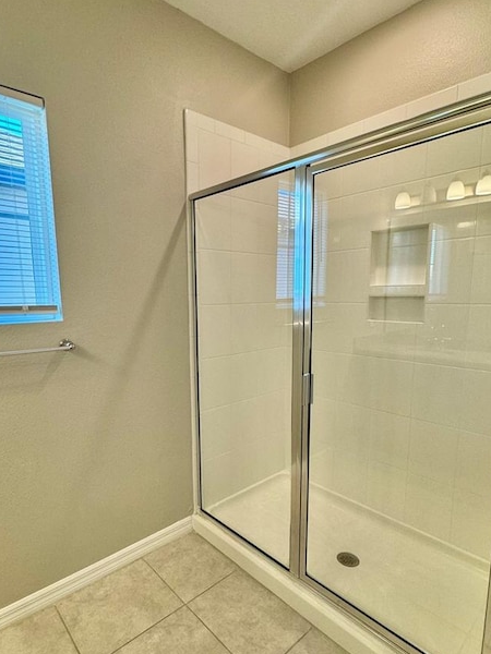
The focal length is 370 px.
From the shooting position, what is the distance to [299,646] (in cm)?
132

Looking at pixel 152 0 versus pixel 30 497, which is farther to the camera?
pixel 152 0

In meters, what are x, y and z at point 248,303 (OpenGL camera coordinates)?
(0.01, 0.12, -2.17)

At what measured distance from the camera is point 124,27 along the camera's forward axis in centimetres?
161

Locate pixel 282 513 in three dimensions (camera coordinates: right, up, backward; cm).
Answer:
(20, -105, -202)

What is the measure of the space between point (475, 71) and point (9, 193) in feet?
6.33

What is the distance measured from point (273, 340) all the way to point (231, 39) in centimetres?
161

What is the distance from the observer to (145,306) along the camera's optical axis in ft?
5.69

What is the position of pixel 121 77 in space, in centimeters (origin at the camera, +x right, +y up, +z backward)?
(-54, 105, -161)

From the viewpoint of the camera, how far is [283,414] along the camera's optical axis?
7.75 feet

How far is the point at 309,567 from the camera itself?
1568 millimetres

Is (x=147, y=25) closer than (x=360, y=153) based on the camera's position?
No

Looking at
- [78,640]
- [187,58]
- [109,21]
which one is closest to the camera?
[78,640]

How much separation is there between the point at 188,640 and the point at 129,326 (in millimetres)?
1285

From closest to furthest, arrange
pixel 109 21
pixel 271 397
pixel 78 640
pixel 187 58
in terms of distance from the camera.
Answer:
1. pixel 78 640
2. pixel 109 21
3. pixel 187 58
4. pixel 271 397

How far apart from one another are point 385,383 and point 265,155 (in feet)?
4.87

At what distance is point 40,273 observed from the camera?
142 centimetres

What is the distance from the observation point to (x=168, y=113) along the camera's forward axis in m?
1.78

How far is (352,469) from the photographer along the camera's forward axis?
2.17 m

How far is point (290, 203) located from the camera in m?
1.80

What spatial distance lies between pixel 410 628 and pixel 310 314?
1.24 meters

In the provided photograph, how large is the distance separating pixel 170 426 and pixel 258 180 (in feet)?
4.28

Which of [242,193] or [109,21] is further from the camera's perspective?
[242,193]
